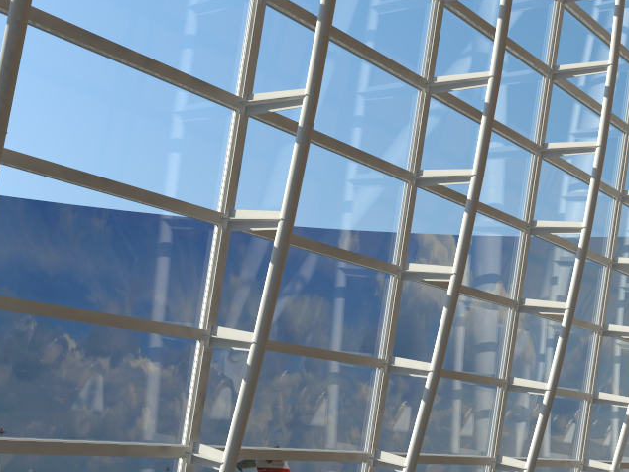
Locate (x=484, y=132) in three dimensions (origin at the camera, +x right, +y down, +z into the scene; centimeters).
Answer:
(190, -114, 987)

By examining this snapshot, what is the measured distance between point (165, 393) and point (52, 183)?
2.14 m

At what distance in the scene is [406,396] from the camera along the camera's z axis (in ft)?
34.7

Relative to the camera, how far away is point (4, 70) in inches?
235

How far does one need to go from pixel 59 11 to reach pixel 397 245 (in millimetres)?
4687

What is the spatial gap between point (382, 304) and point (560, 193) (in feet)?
14.2

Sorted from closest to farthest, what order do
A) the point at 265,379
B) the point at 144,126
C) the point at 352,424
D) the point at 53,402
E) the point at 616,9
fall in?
the point at 53,402, the point at 144,126, the point at 265,379, the point at 352,424, the point at 616,9

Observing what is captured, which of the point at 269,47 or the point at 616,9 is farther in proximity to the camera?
the point at 616,9

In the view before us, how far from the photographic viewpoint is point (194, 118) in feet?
27.2

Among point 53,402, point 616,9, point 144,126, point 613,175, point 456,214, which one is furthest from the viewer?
point 613,175

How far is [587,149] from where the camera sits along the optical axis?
1202cm

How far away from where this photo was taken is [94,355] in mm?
7506

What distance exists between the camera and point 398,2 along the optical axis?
33.9ft

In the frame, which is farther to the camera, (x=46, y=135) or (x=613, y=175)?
(x=613, y=175)

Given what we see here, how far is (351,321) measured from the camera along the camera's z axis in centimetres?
983

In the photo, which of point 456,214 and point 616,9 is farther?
point 616,9

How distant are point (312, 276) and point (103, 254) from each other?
2537 millimetres

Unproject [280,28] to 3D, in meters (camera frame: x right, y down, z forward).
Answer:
(-0.33, -2.04, 9.03)

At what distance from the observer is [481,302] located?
1170cm

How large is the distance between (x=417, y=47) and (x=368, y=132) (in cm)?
135

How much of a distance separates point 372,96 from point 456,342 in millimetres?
3413

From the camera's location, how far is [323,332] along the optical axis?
952 cm

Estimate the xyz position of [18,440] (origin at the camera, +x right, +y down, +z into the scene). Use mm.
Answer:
(-2357, 1630, 6922)
